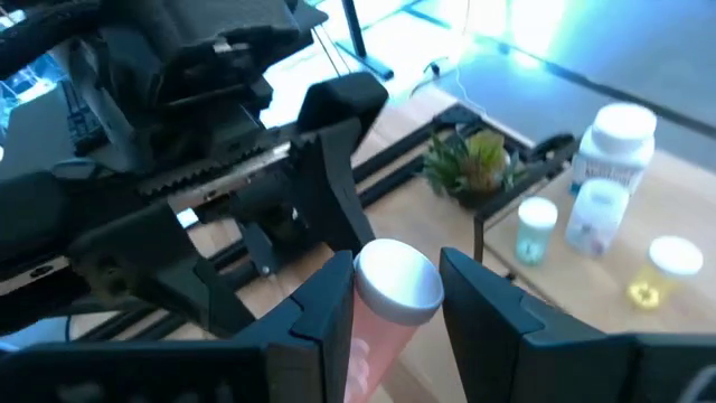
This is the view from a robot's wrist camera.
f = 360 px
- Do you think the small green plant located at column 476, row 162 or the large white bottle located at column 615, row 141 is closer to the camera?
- The large white bottle
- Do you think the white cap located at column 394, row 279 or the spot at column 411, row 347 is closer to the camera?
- The white cap located at column 394, row 279
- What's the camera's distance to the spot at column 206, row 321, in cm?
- Approximately 14.0 cm
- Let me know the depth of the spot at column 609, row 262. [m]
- Approximately 0.295 m
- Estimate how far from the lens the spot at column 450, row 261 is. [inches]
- Approximately 3.7 in
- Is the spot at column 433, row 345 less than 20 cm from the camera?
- Nope
